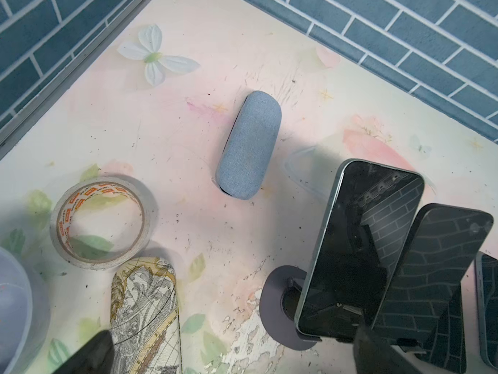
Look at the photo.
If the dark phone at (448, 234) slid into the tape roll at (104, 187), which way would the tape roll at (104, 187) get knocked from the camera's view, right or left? left
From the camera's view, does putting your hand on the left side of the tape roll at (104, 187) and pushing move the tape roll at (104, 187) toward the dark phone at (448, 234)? yes
